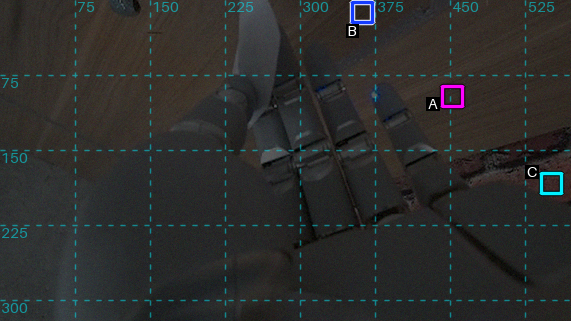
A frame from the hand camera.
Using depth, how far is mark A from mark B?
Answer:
Best guess: 17.0 centimeters.
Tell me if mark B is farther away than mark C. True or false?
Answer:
false
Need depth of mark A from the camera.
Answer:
Its depth is about 39.8 centimeters.
